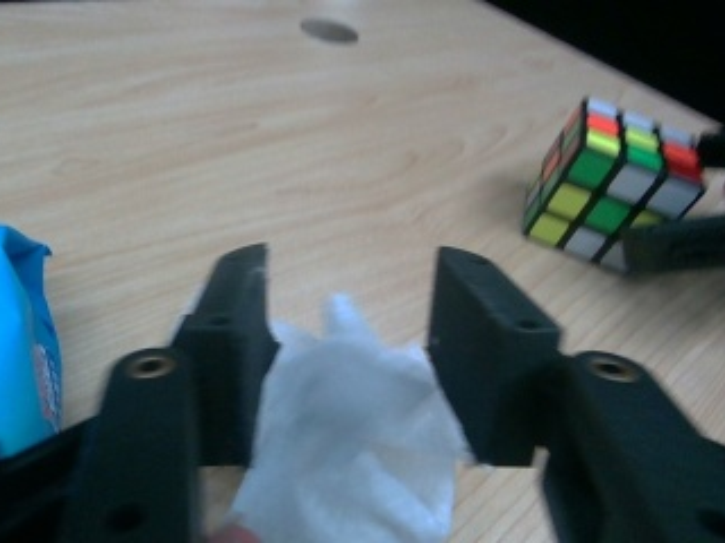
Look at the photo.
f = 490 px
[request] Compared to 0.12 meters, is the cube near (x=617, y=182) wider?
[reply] No.
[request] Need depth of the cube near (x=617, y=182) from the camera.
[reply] 0.222 meters.
